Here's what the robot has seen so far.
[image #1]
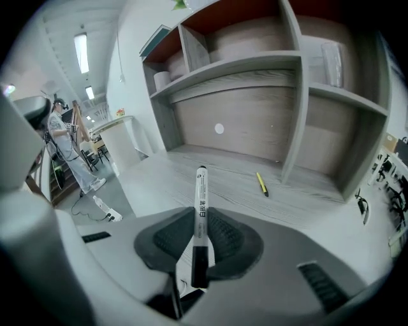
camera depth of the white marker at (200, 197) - 0.118 metres
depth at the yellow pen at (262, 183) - 0.255 metres
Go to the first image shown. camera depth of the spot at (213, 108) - 0.398 metres
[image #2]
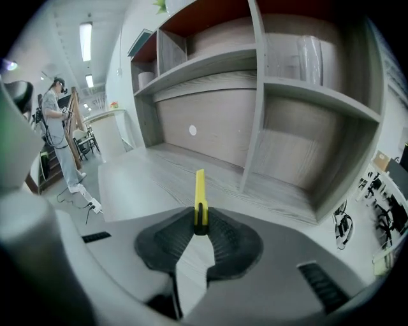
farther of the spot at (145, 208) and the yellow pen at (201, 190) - the spot at (145, 208)
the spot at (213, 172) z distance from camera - 0.342 metres
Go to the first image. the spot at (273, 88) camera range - 0.223 metres
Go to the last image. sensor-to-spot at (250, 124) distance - 0.277 metres
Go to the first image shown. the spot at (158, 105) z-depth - 0.465 metres
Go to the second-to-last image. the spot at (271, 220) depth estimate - 0.168 metres
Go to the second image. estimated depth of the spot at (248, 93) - 0.236 metres
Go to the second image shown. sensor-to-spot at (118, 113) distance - 0.887 metres
